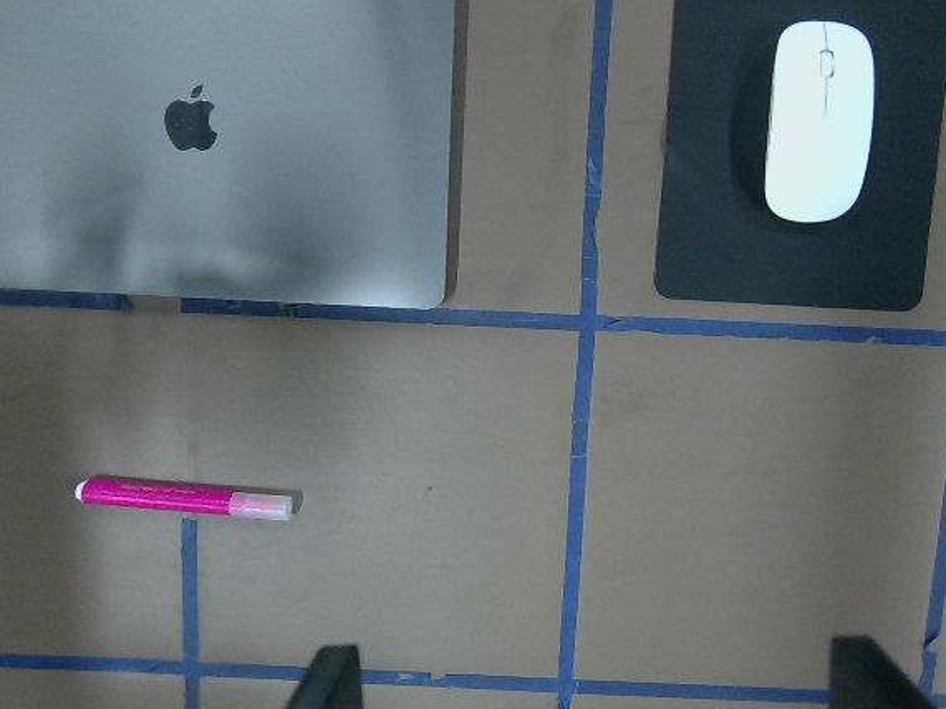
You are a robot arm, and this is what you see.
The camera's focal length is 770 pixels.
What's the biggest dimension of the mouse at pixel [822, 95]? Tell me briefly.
Around 111mm long.
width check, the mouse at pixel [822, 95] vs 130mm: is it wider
No.
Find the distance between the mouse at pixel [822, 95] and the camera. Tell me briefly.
It's about 437mm away.
